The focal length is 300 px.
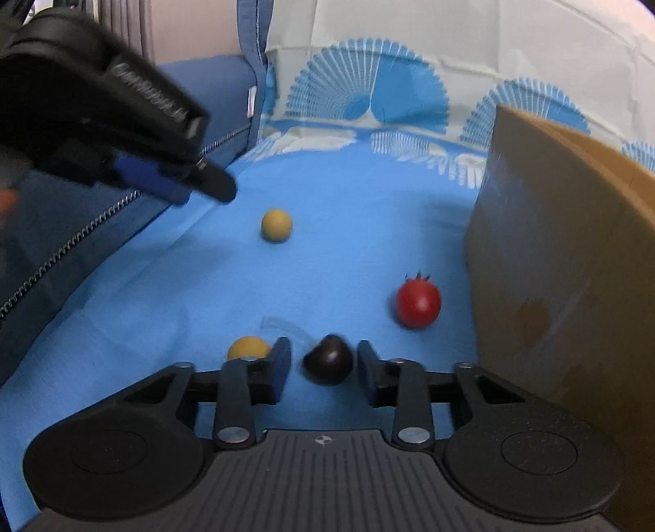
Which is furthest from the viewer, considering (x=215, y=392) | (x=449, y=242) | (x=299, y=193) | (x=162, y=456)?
(x=299, y=193)

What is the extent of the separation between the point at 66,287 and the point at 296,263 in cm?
21.1

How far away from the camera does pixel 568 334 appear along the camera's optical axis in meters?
0.090

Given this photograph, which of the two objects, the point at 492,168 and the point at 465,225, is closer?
the point at 492,168

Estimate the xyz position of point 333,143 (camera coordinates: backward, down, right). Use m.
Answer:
(-0.468, -0.214, 0.014)

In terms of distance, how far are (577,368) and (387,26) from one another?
53.1 cm

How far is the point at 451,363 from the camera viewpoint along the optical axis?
6.98 inches

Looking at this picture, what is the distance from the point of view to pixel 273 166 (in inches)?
15.01

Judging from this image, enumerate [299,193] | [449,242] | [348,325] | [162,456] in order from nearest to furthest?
1. [162,456]
2. [348,325]
3. [449,242]
4. [299,193]

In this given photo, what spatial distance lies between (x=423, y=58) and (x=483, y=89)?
110 mm

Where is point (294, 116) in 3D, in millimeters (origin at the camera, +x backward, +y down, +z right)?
(-486, -278, -54)

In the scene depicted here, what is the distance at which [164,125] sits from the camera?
0.276 feet

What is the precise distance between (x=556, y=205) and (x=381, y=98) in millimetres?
423

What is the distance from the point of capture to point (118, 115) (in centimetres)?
7.1

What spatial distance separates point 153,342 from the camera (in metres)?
0.177

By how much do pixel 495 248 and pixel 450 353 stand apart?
0.078 m

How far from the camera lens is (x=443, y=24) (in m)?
0.347

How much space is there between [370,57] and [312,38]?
0.105 metres

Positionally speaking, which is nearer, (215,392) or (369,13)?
(215,392)

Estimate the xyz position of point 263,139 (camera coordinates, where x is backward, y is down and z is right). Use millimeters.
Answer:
(-503, -241, -110)

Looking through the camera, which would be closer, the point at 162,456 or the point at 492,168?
the point at 162,456

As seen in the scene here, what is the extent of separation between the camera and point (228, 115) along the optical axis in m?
0.397

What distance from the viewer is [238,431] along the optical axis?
0.191 feet
